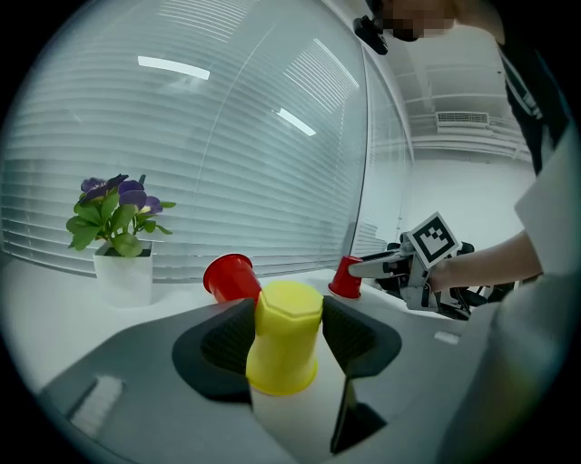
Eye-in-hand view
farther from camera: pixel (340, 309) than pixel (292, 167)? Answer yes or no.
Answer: No
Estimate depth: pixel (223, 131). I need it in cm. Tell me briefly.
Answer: The camera depth at pixel (223, 131) is 20.4 cm.
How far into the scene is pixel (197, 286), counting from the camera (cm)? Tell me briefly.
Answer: The camera's distance to pixel (197, 286) comes out to 18.7 cm.
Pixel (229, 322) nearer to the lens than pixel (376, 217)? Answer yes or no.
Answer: Yes
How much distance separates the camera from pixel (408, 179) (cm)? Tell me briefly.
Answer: In camera coordinates, pixel (408, 179) has a depth of 148.1 cm.
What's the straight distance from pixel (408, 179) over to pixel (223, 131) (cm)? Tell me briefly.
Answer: Straight-line distance, pixel (408, 179) to pixel (223, 131): 221.9 cm.
